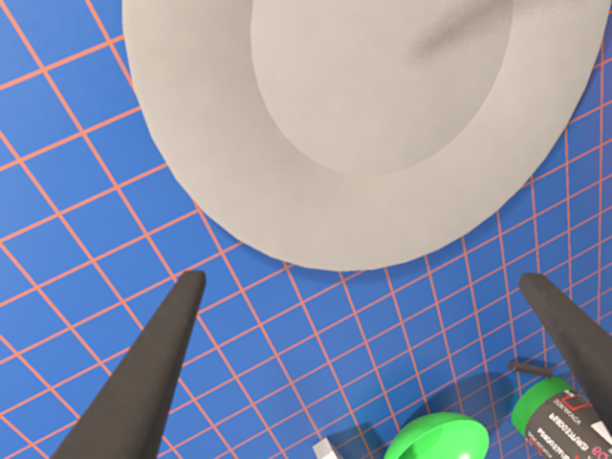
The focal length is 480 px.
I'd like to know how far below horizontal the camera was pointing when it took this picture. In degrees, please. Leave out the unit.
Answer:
57
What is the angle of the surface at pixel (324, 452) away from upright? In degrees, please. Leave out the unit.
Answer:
0
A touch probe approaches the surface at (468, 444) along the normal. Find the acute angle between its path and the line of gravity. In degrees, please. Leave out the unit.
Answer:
52
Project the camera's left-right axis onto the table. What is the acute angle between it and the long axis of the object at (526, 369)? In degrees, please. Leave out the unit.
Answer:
27
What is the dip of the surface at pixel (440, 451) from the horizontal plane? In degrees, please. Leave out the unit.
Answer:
37
